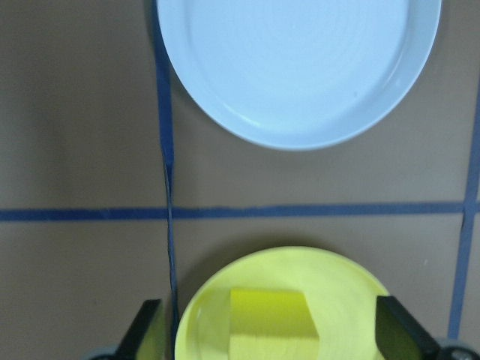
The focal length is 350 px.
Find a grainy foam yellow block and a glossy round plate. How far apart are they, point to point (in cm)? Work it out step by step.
Grainy foam yellow block: at (272, 326), depth ≈ 24.9 cm
Glossy round plate: at (294, 75), depth ≈ 25.4 cm
Difference in the image plane ≈ 18.3 cm
Depth difference = 25.4 - 24.9 = 0.5 cm
Total distance = √(difference in the image plane² + depth difference²) = √(18.3² + 0.5²) = 18.3 cm
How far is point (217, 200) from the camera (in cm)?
27.4
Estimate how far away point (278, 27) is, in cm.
24.7
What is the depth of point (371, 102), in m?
0.25
